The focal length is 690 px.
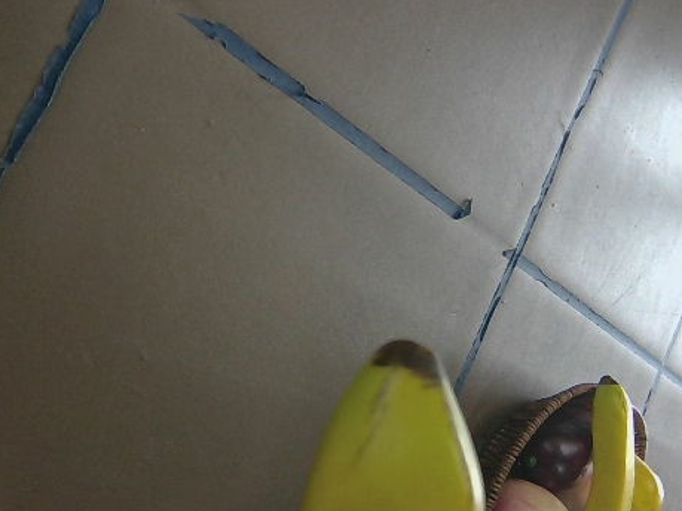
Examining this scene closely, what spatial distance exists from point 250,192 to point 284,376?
0.122m

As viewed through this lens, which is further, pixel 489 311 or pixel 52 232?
pixel 489 311

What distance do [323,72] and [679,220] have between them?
1.829 ft

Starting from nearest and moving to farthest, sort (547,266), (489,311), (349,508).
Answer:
(349,508) → (489,311) → (547,266)

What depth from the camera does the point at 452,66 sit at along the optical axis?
462mm

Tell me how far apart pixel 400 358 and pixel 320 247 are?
0.287 m

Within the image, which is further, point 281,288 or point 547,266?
point 547,266

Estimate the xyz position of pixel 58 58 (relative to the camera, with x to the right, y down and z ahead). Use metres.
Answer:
(-0.121, -0.084, 0.288)

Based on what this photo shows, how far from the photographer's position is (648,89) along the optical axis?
2.160 feet

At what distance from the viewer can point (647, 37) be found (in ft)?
2.073

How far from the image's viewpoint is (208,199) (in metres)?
0.358

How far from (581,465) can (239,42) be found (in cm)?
46.9

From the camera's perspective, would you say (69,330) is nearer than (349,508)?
No

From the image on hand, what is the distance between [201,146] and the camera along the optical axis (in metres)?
0.347

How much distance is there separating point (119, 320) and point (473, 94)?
287mm

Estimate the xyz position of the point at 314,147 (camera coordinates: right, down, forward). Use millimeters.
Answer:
(-15, -62, 398)

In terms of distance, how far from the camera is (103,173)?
1.034 ft

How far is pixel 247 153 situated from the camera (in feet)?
1.204

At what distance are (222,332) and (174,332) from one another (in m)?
0.030

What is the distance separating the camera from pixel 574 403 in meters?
0.637

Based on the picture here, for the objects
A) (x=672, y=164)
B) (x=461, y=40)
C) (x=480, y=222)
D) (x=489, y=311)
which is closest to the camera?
(x=461, y=40)

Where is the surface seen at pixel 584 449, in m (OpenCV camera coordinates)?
(0.209, 0.166, 0.613)

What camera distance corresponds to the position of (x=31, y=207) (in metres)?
0.297
